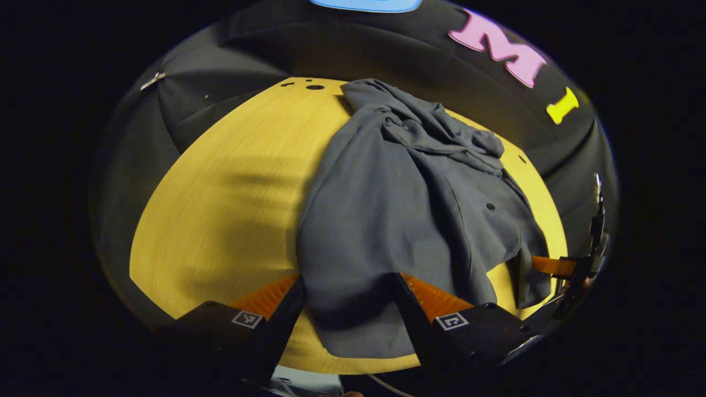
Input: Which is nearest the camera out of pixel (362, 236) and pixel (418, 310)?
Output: pixel (418, 310)
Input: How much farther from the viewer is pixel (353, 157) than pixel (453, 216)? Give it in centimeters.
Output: 3
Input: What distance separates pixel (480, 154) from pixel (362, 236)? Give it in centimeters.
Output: 30
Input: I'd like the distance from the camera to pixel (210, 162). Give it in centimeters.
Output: 19
